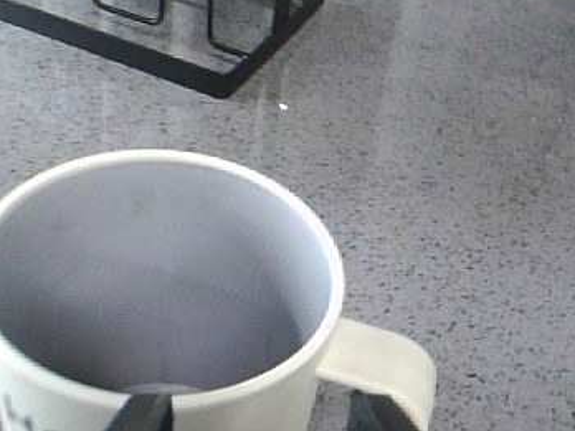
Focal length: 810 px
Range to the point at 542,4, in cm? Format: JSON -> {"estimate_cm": 53.2}
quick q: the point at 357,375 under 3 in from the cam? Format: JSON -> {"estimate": false}
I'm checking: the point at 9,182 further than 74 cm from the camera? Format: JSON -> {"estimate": false}
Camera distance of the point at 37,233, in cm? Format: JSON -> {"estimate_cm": 19.7}
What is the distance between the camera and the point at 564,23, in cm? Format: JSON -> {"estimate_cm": 51.4}
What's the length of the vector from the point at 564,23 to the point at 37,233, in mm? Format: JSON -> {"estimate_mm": 410}
